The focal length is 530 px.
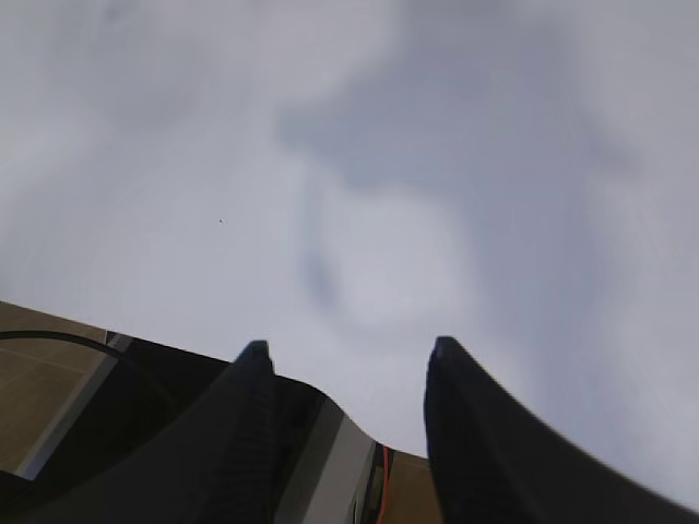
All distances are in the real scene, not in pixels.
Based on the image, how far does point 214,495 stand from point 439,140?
0.253 m

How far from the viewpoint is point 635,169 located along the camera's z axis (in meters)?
0.290

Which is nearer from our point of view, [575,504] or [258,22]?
[575,504]

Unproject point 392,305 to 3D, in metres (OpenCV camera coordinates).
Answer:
(0.023, 0.037, 0.309)

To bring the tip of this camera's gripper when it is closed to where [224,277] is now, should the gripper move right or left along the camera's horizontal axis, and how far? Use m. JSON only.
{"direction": "left", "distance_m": 0.075}

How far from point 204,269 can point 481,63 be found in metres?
0.196

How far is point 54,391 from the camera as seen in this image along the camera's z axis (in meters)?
1.177

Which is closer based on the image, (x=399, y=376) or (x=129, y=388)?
(x=399, y=376)

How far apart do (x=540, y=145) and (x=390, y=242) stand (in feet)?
0.319

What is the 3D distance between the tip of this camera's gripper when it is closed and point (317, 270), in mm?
192

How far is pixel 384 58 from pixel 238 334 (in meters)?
0.181

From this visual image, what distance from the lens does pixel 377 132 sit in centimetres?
30.3

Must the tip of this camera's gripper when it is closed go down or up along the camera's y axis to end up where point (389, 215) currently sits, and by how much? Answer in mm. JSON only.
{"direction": "up", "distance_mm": 40}

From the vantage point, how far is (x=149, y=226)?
321mm

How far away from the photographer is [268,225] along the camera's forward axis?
313 mm

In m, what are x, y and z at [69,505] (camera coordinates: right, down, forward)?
(-0.033, 0.031, 0.063)

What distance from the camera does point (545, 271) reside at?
298 mm

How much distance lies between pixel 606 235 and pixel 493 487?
253 millimetres

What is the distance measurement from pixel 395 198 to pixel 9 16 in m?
0.255

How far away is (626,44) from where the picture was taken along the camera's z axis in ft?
0.939

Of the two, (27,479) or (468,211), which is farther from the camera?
(27,479)

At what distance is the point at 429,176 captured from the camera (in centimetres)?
30.1

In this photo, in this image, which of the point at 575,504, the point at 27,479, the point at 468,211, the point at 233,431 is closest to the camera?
the point at 575,504

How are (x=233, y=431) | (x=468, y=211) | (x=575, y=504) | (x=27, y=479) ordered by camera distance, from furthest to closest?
(x=27, y=479) > (x=468, y=211) > (x=233, y=431) > (x=575, y=504)

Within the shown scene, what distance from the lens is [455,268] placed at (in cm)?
30.3

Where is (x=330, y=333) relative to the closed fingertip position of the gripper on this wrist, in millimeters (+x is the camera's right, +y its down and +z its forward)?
(-12, 29, 193)

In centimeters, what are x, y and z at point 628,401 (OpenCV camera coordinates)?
(15.2, 8.9, 29.8)
